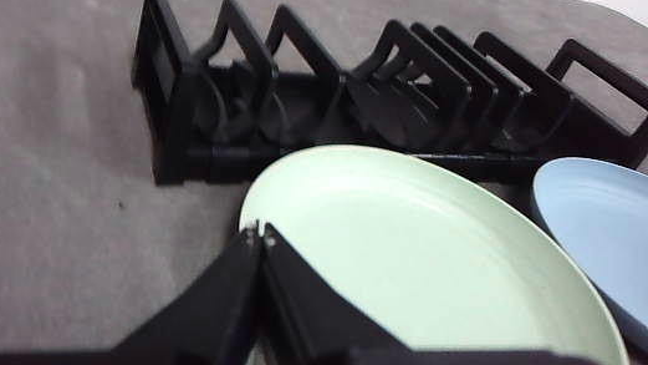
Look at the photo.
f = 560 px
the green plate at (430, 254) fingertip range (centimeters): 23
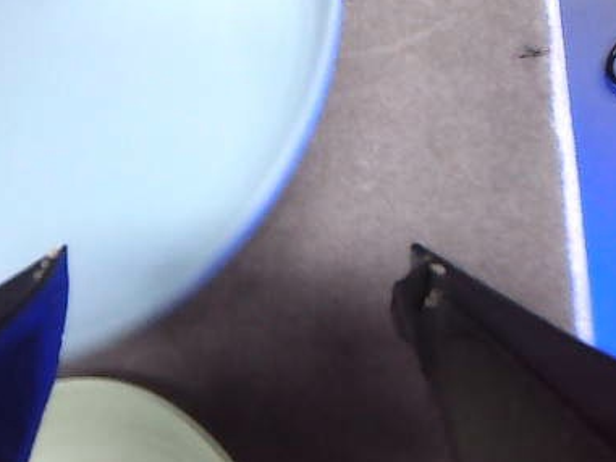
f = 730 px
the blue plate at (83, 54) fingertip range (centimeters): 14
